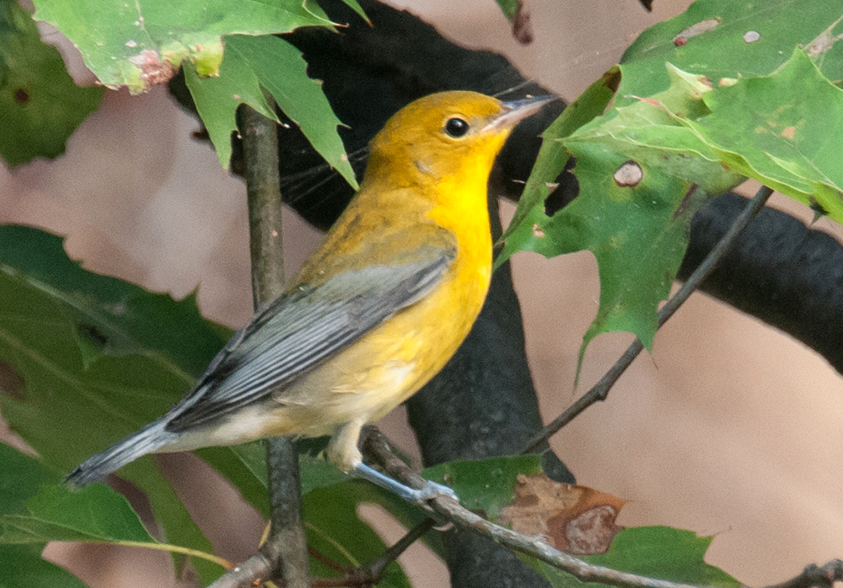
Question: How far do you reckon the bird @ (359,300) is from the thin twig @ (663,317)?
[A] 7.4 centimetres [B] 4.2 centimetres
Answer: A

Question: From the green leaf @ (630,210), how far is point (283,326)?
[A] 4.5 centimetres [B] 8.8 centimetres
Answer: B

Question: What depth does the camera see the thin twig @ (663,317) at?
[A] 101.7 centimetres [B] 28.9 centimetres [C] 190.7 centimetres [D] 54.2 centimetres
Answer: B

